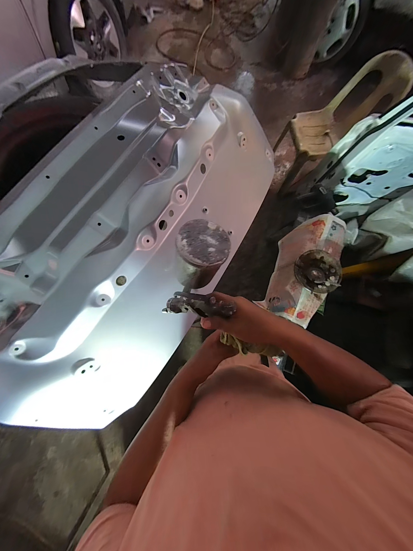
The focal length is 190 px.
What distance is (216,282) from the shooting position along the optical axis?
64.4 cm

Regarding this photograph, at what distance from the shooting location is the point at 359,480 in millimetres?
184

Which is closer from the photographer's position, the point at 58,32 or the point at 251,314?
the point at 251,314

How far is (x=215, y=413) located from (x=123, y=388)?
37.0cm

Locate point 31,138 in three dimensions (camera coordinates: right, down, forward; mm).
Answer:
(-695, -543, 759)

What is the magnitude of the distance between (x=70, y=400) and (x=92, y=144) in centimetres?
70.3

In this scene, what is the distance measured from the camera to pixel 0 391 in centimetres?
47.2

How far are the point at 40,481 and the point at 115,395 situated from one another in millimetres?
1483

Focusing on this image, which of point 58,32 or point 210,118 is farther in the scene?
point 58,32

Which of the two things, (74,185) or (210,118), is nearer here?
(74,185)

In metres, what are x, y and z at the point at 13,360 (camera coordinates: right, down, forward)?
(-0.470, 0.206, 0.465)

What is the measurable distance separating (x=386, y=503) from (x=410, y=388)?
5.784 feet

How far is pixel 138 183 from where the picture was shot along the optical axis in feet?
1.778

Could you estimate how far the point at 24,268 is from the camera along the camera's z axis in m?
0.461

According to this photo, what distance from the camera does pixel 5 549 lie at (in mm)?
1200

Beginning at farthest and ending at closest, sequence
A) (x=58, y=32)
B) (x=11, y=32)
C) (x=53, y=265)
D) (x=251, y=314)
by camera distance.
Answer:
(x=58, y=32) → (x=11, y=32) → (x=53, y=265) → (x=251, y=314)

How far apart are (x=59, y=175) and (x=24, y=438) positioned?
1891 mm

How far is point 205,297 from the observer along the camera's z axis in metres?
0.315

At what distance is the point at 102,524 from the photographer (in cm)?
28.2

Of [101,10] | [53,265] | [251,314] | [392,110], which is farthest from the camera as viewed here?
[101,10]

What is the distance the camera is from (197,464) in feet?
0.880

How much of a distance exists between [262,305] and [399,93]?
5.136 feet

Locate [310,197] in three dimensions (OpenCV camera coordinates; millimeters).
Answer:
(661, -493, 1215)
